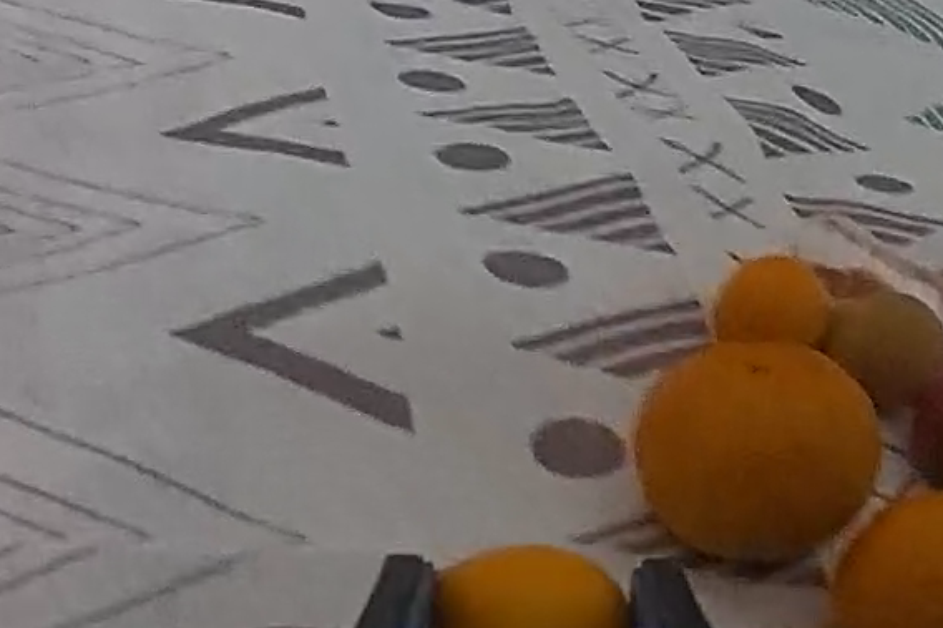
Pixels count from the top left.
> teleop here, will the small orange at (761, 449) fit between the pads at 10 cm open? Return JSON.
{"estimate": true}
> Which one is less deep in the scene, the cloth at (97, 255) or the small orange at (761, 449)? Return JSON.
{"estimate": "small orange"}
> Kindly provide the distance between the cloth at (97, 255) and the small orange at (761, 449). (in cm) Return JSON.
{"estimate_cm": 14}
